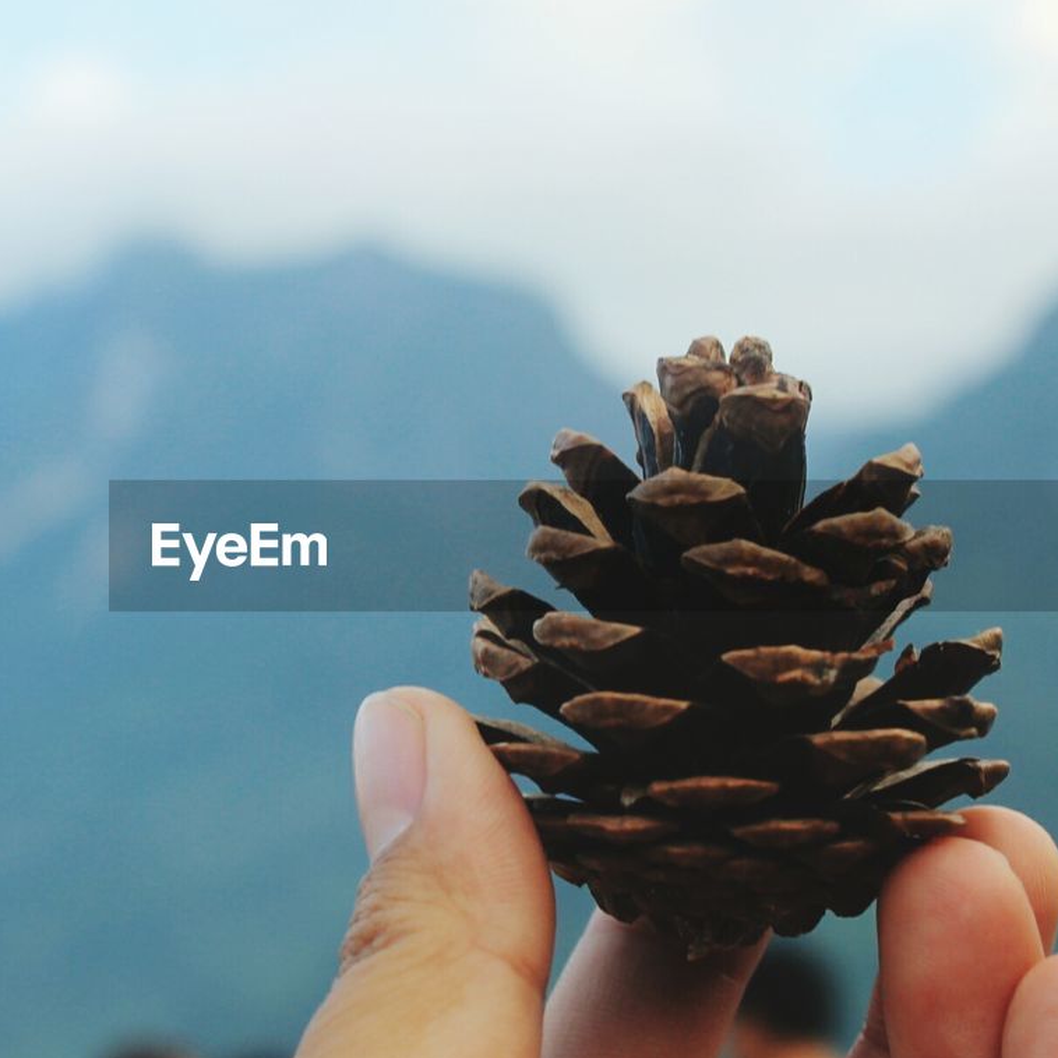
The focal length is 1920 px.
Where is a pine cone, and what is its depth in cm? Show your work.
Position in the image: (733, 665)
Endpoints: (690, 349), (776, 928)
Apparent span = √((776 - 690)² + (928 - 349)²) = 585 px
Physical span ≈ 6.0 cm
Distance = focal length × physical span / apparent span = 1920 × 6.0 / 585 = 19.7 cm
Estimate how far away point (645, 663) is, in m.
0.20
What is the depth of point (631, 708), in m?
0.19
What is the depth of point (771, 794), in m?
0.19
